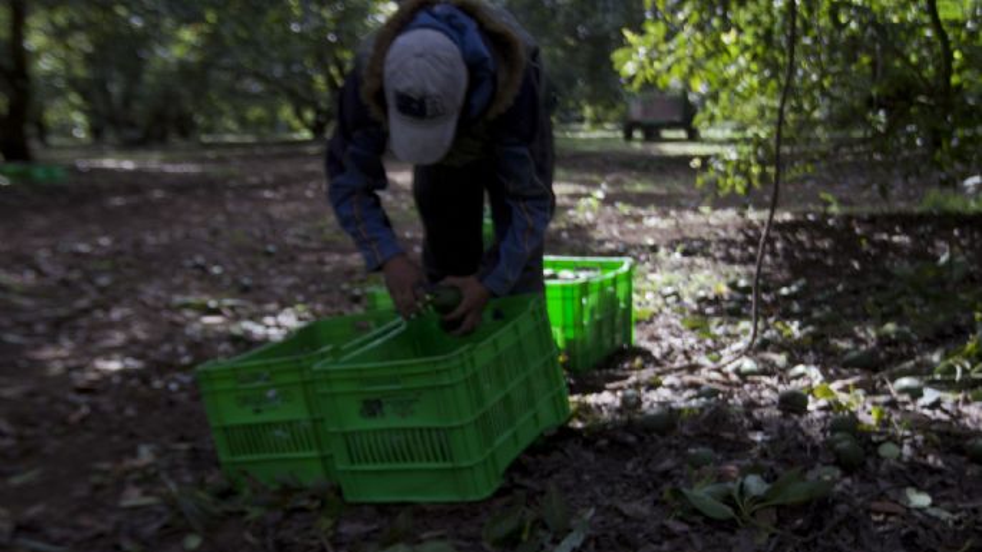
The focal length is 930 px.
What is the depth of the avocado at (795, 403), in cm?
310.2
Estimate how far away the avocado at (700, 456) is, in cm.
267.4
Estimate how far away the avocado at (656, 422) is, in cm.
297.1
